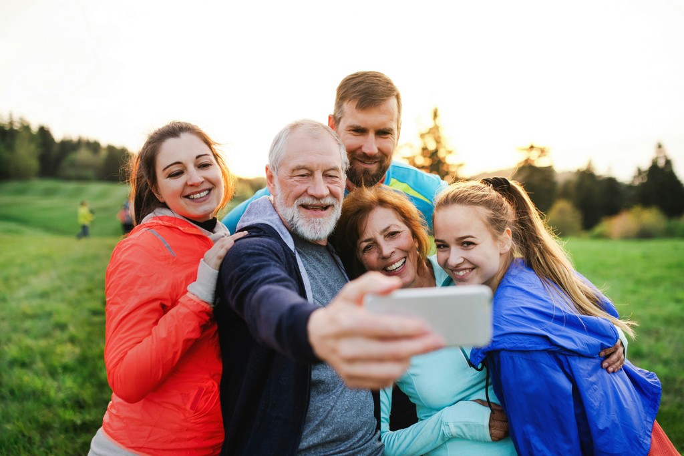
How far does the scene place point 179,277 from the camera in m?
2.39

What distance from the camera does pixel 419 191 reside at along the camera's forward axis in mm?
4426

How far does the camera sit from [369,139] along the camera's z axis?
4234mm

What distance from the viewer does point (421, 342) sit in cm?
104

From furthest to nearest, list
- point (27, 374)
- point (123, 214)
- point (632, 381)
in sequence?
point (123, 214) > point (27, 374) > point (632, 381)

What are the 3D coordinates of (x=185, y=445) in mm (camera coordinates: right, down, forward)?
(-837, 1164, 2340)

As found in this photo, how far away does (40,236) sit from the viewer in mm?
24422

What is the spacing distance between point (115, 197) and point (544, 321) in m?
37.7

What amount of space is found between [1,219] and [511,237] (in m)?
32.3

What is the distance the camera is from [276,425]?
2.19 m

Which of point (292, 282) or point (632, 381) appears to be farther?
point (632, 381)

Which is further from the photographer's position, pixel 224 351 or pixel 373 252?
pixel 373 252

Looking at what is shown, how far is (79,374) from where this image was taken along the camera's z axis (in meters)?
5.72

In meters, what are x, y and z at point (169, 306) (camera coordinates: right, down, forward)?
(-0.93, 0.42, 2.36)

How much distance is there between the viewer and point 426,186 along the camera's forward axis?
444cm

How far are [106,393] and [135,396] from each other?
12.2 feet

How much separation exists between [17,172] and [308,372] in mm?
34385

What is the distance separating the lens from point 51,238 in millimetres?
23828

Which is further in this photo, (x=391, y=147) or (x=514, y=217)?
(x=391, y=147)

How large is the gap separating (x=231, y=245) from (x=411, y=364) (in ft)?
4.58

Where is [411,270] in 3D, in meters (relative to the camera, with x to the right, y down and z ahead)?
(0.51, 0.31, 3.23)

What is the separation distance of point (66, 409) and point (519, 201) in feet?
16.7

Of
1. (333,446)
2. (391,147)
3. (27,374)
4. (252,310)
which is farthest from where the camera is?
(27,374)
